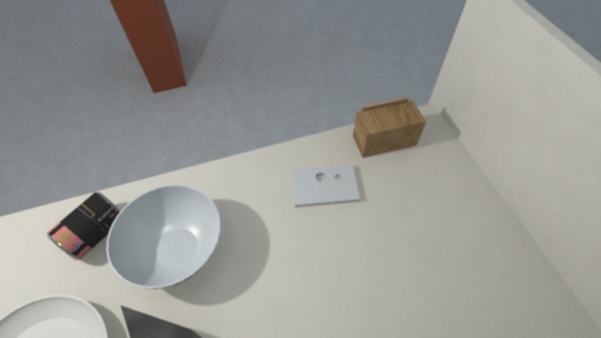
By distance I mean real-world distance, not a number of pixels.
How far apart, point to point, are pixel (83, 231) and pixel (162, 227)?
13.3 cm
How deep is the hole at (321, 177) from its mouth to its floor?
0.9 cm
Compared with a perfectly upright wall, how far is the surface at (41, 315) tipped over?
56°
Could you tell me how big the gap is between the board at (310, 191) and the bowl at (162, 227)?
15.2 cm
